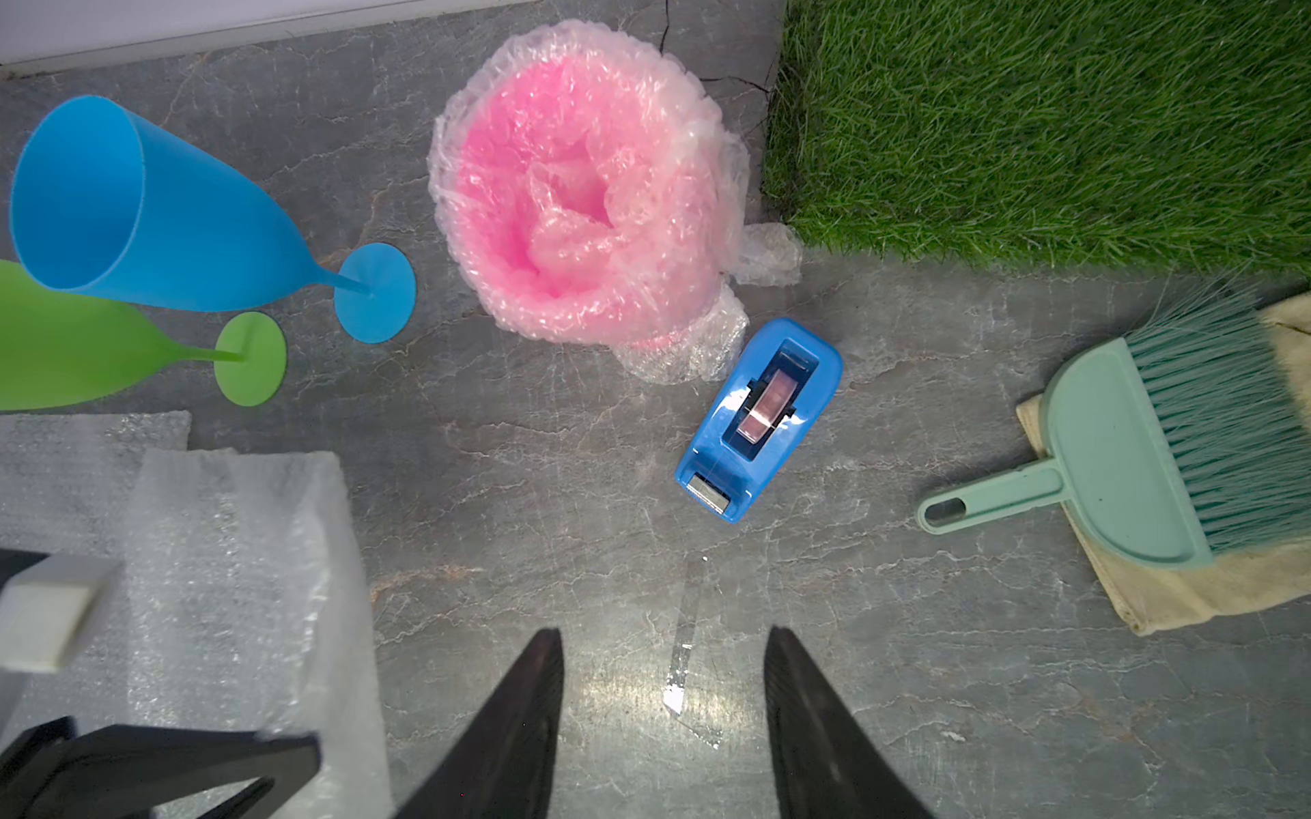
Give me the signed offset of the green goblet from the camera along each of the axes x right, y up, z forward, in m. (-0.338, 0.031, 0.288)
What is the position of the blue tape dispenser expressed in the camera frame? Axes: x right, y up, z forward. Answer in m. (0.067, 0.006, 0.251)
